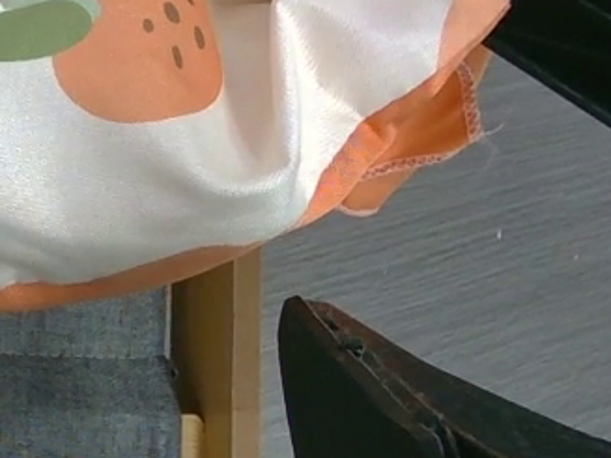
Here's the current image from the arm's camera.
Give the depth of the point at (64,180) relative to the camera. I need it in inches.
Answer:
4.5 inches
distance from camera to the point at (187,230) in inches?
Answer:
5.0 inches
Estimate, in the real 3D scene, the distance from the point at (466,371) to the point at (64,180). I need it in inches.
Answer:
12.8 inches
